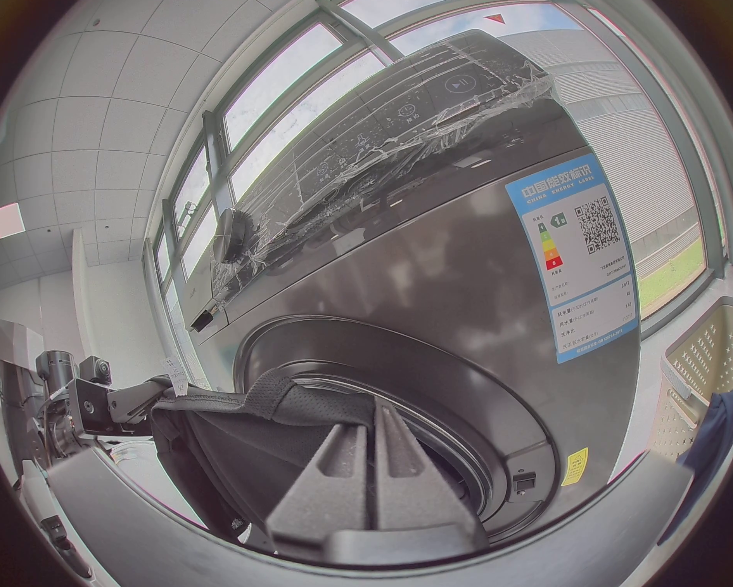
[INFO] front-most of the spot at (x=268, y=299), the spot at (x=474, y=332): the spot at (x=474, y=332)
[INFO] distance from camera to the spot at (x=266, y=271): 0.175 metres
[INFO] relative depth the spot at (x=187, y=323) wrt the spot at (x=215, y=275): 0.081 metres
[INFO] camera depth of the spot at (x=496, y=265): 0.100 metres
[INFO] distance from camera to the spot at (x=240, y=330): 0.225 metres
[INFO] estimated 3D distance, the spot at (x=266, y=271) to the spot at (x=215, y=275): 0.113 metres
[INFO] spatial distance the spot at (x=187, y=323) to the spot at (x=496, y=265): 0.466 metres
